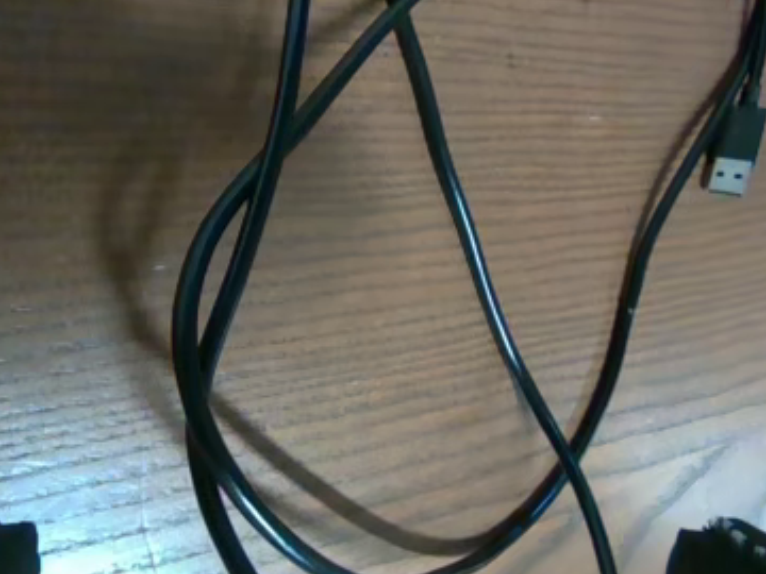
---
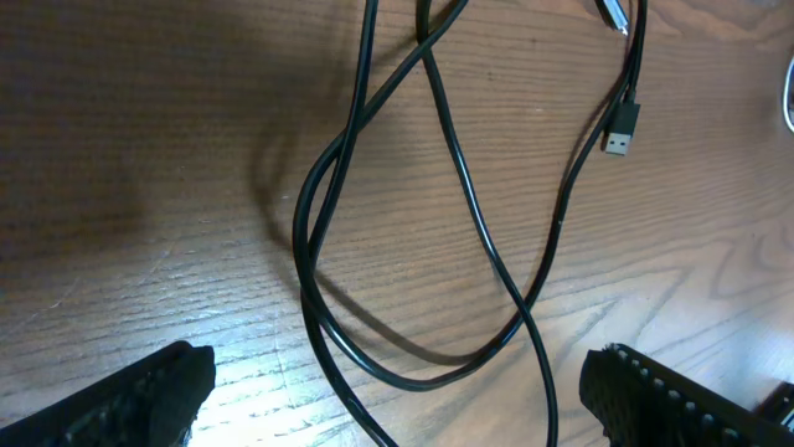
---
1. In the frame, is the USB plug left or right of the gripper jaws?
right
